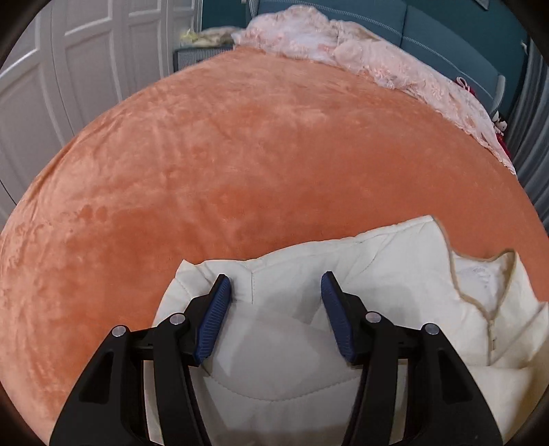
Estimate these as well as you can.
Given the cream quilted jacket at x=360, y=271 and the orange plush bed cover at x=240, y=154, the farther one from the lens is the orange plush bed cover.
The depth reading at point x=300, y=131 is 25.5cm.
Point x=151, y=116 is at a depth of 24.2cm.
